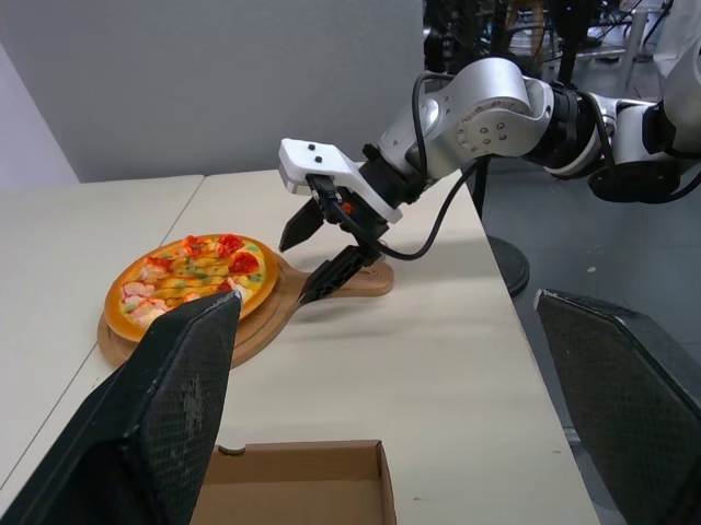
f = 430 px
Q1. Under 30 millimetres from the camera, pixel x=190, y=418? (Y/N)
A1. N

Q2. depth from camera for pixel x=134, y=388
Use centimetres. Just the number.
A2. 6.1

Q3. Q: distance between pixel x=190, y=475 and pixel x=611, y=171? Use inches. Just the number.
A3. 14.5

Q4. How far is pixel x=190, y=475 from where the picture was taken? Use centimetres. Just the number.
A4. 7.0

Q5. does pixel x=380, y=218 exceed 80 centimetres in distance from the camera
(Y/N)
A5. N

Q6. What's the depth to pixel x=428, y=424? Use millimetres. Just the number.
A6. 306

